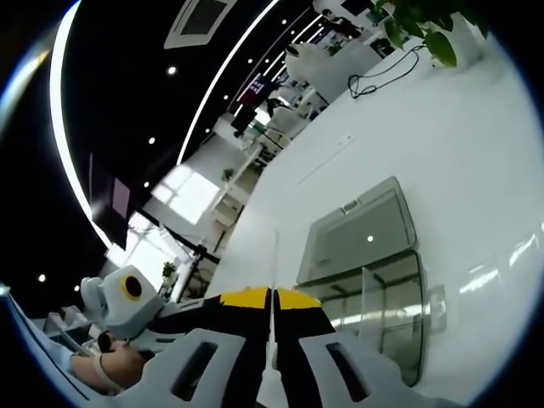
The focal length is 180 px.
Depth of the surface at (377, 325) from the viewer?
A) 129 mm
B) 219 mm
A
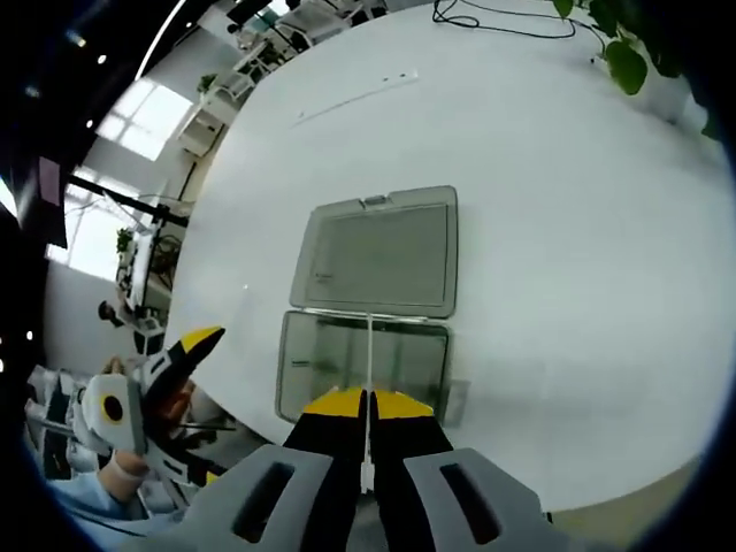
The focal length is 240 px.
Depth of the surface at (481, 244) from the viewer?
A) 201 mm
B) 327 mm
A
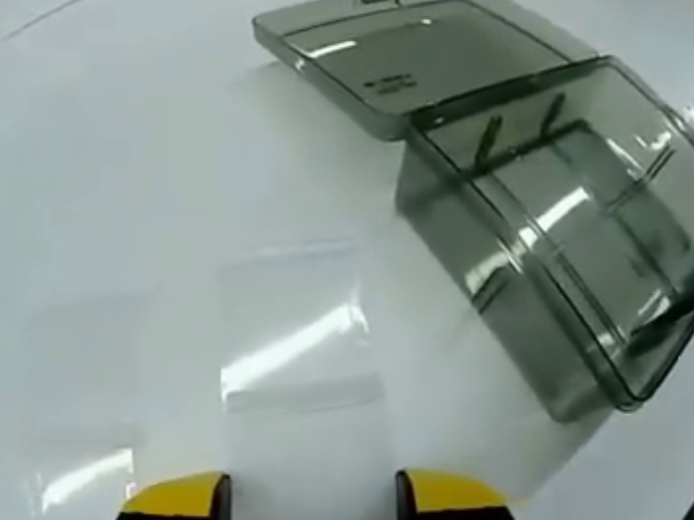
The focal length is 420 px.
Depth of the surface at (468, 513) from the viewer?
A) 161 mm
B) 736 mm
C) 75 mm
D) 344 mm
C
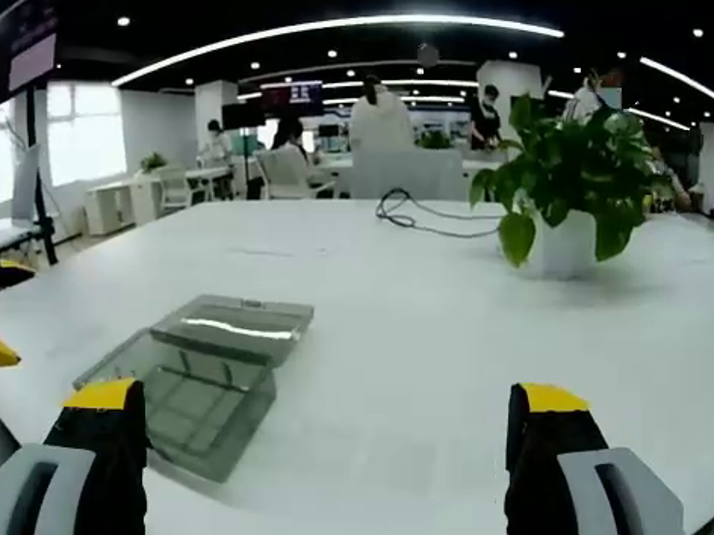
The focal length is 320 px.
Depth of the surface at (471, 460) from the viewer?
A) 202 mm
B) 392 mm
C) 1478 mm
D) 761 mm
A
